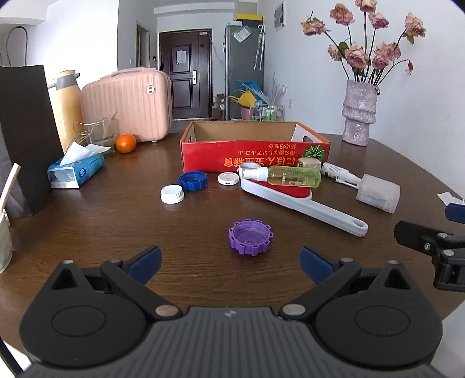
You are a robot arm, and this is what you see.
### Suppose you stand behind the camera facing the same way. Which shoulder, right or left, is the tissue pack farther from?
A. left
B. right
B

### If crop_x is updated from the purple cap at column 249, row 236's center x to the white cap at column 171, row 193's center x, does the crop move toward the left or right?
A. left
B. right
A

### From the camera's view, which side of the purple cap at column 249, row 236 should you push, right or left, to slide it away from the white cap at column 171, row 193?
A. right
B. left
B

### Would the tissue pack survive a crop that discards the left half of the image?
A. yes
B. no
B

